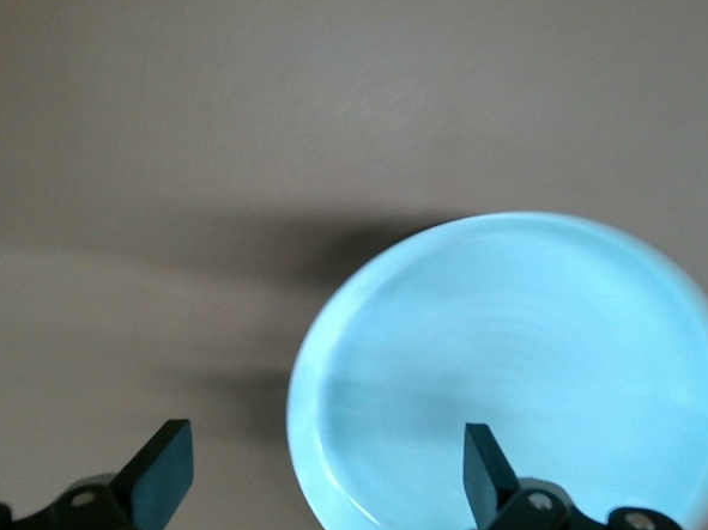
distance camera the pale blue plate located at 516,383
A rough figure will do. Spell it out.
Answer:
Twenty-one centimetres.
how far is the pale blue plate located at 516,383 from the surface at 356,468 in real life
A rough figure will do. Spell it out.
Answer:
Eight centimetres.
Estimate how far the surface at 138,324 lies from the surface at 127,382 in the physical scene. A rough figure will do. Spell it out.
Answer:
Three centimetres.
